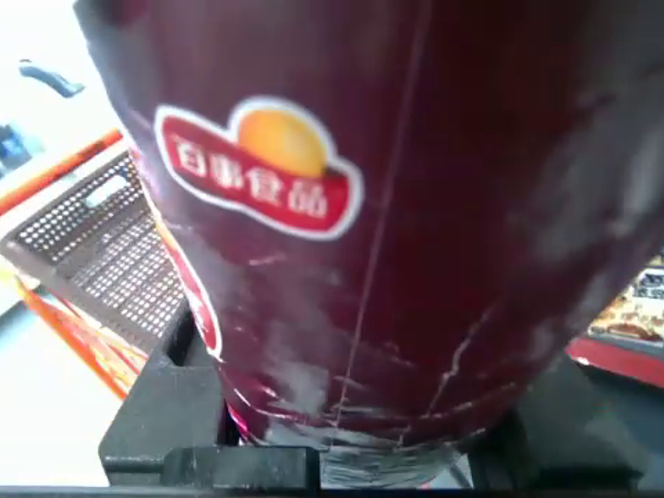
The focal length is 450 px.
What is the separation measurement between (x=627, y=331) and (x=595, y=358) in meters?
0.066

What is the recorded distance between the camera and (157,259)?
2.021ft

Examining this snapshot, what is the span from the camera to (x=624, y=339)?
76.8 cm

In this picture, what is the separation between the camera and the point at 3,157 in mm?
1459

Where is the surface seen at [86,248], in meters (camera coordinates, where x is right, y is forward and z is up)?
(-0.354, 0.628, 0.001)

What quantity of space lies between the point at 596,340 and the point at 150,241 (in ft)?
2.386

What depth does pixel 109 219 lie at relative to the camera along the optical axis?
663mm

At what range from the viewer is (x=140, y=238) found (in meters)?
0.636

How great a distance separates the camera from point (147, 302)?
0.567m

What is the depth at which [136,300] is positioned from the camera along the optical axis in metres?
0.568

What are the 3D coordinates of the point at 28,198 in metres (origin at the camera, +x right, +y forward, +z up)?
(-0.440, 0.626, 0.073)

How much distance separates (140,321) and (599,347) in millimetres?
715

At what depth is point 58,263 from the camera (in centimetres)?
61.3

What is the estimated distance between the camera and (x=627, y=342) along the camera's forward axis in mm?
769

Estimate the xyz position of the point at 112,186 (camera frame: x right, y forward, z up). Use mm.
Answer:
(-338, 675, 97)
